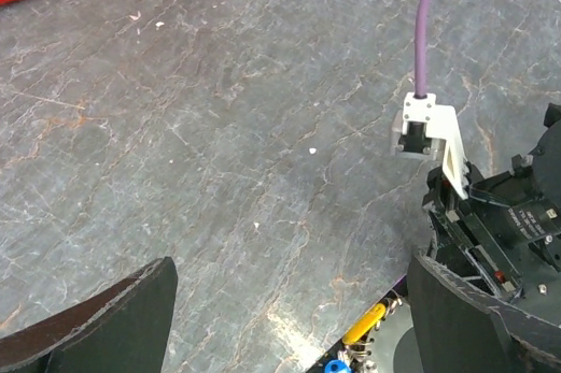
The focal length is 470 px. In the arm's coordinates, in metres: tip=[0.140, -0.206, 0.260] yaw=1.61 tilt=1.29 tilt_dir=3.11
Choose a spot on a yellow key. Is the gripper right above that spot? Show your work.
Yellow key: pixel (375, 314)
Where the gripper would land: (220, 351)
Offset right in the image ≈ 0.135 m
Offset up in the image ≈ 0.035 m
Image right, in the arm's axes = (cos(yaw), sin(yaw)) = (cos(1.61), sin(1.61)) = (-0.039, 0.999)
Image up, in the arm's axes = (-sin(yaw), cos(yaw)) = (-0.999, -0.039)
Move = offset right · image right + offset up · image up = 0.135 · (-0.039, 0.999) + 0.035 · (-0.999, -0.039) = (-0.040, 0.134) m
Target = tip + move = (0.140, -0.206) + (-0.040, 0.134) = (0.100, -0.072) m
Length of the move = √((-0.040)² + 0.134²) = 0.140 m
Lined up (within 0.02 m)? 0.140 ≥ 0.02, so no
